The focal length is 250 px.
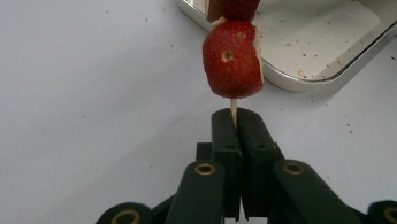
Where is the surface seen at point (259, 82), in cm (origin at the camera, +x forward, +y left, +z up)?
(8.5, -2.1, 1.0)

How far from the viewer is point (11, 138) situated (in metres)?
0.14

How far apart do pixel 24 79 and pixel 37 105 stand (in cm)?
2.4

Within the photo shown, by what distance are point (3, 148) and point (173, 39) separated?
0.401ft

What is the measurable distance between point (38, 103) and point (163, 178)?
0.293 ft

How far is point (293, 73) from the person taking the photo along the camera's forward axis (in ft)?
0.55

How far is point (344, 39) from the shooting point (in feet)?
0.62

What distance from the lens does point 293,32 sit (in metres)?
0.19

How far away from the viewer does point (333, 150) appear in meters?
0.14

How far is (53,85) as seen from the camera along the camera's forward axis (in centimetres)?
15.7

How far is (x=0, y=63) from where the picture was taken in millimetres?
164

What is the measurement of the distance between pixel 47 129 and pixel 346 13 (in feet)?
0.80

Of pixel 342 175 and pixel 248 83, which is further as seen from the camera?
pixel 342 175

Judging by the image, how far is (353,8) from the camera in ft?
0.70

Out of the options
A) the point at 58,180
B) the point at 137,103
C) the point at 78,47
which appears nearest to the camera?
the point at 58,180

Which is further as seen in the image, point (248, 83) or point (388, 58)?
point (388, 58)

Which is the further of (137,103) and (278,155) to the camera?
(137,103)

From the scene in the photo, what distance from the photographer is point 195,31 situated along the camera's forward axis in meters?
0.19

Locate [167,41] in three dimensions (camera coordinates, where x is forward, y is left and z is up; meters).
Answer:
(0.183, 0.022, 0.052)

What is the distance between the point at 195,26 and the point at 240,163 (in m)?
0.14

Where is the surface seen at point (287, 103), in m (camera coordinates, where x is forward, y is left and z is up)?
(0.158, -0.057, 0.006)

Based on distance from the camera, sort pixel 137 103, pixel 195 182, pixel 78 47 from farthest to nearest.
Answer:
pixel 78 47 > pixel 137 103 > pixel 195 182

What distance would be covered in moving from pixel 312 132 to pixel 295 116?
0.046 ft
